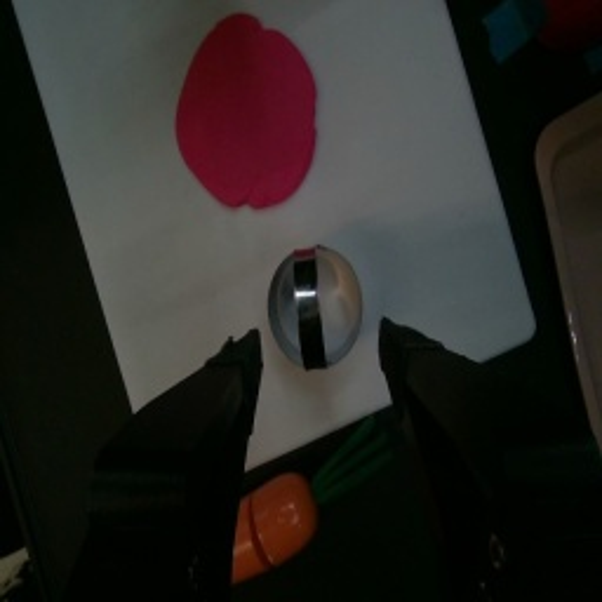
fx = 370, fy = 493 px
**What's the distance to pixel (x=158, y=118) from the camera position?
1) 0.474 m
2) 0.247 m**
2)

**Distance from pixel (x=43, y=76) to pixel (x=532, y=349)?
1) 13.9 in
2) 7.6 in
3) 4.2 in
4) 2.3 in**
1)

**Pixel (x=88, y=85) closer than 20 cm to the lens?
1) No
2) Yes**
1)

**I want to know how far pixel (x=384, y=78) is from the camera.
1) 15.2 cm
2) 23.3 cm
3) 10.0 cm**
2)

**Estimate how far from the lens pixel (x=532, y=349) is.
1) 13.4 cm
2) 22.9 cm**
2)

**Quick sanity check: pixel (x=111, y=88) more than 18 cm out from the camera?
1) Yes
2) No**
1)

